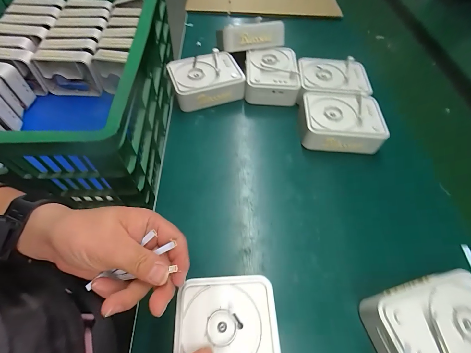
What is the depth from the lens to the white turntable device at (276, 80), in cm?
45.7
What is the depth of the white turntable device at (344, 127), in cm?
39.5
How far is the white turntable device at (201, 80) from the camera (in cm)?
43.8
